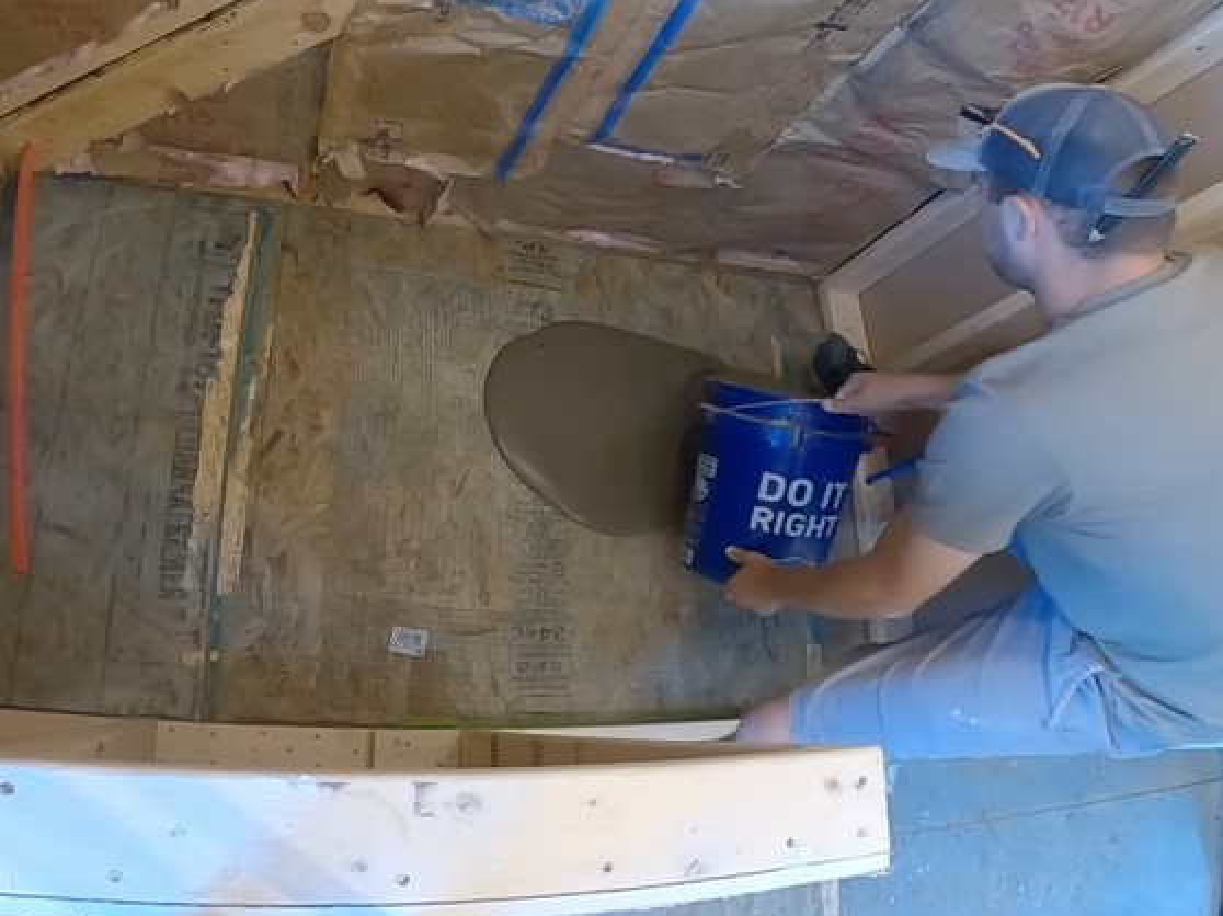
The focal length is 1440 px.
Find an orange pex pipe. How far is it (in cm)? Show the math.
Position in the image: (18, 375)
Opposite edges: (14, 573), (23, 145)
Span in the image = sqrt((23 - 14)^2 + (573 - 145)^2) = 428 px
Physical span: about 65.4 cm
Distance = focal length * physical span / span in the image = 1440 * 65.4 / 428 = 220.0 cm
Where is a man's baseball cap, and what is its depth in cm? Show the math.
Position in the image: (1072, 150)
Opposite edges: (936, 145), (1173, 161)
Span in the image = sqrt((1173 - 936)^2 + (161 - 145)^2) = 238 px
Physical span: about 30.8 cm
Distance = focal length * physical span / span in the image = 1440 * 30.8 / 238 = 186.4 cm
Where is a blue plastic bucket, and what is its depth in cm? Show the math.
Position in the image: (768, 478)
Opposite edges: (706, 577), (818, 399)
Span in the image = sqrt((818 - 706)^2 + (577 - 399)^2) = 210 px
Physical span: about 34.8 cm
Distance = focal length * physical span / span in the image = 1440 * 34.8 / 210 = 238.6 cm
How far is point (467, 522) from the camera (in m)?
2.496
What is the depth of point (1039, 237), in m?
1.913
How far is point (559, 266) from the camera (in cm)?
275.6
